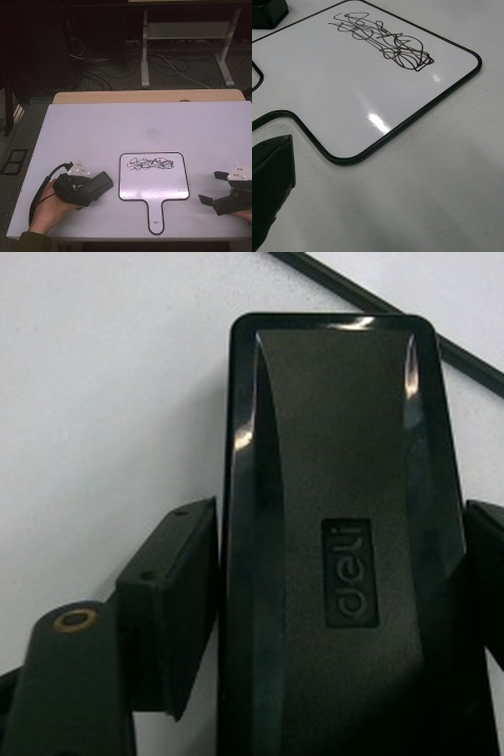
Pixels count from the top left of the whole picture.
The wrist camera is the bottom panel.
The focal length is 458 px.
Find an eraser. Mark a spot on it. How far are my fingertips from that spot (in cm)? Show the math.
Where the fingertips would meet: at (339, 534), depth ≈ 11.4 cm
Eraser: at (339, 536), depth ≈ 8.2 cm
Ahead = object depth - fingertip depth = 8.2 - 11.4 = -3.2 cm
Right of the fingertips ≈ -0.3 cm
Down from the fingertips ≈ -0.2 cm
Straight-line distance = √(ahead² + right² + down²) = √((-3.2)² + (-0.3)² + (-0.2)²) = 3.2 cm
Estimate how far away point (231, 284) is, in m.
0.148
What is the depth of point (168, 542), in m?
0.077
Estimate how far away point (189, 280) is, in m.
0.148
